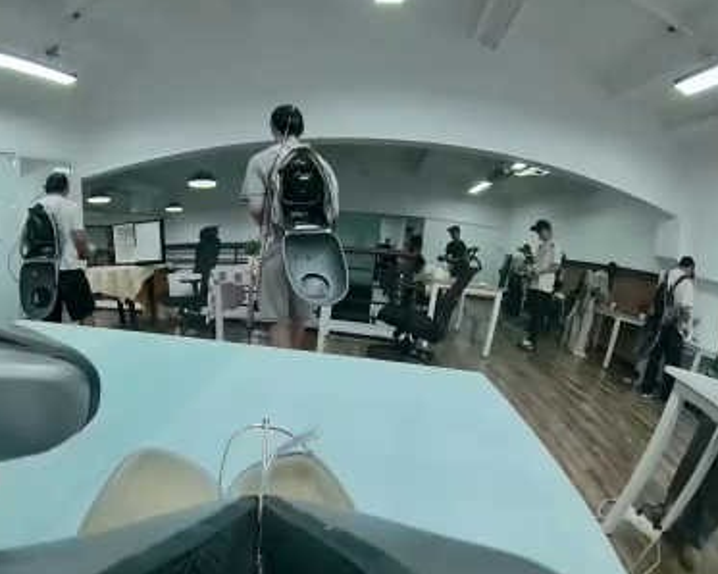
[request] Say whether pixel (x=35, y=160) sits closer to the lens than pixel (x=484, y=422) does. True or false?
[reply] false
[request] For pixel (x=384, y=182) and pixel (x=418, y=320), how much farther from the camera is the first?
[reply] 2.9 meters
[request] Less than 1 meter from the camera: is that where pixel (x=116, y=297) is? True or false?
[reply] false
[request] Now determine: pixel (x=437, y=519) or pixel (x=399, y=207), which is farther from the camera?
[reply] pixel (x=399, y=207)
